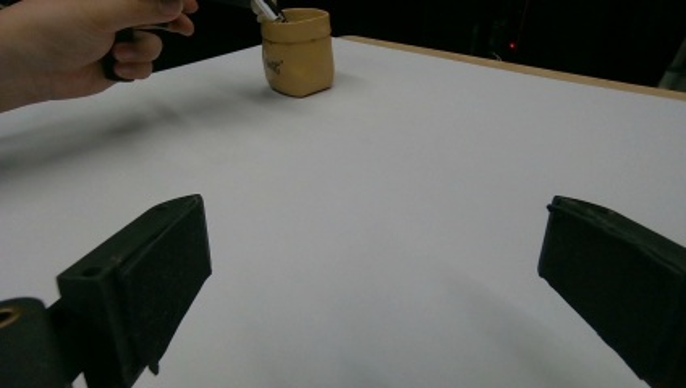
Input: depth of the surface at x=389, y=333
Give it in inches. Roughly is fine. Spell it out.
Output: six inches
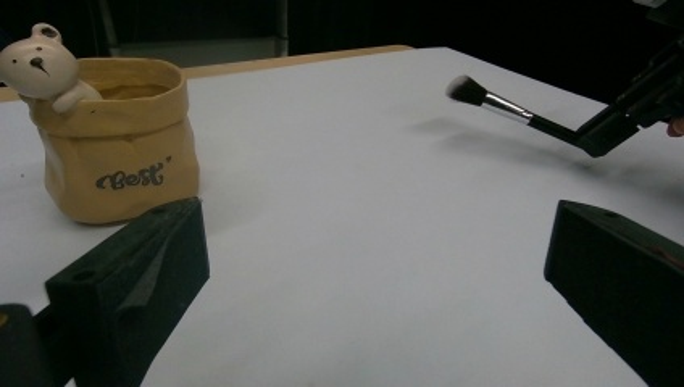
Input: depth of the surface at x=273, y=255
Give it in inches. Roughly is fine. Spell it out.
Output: eight inches
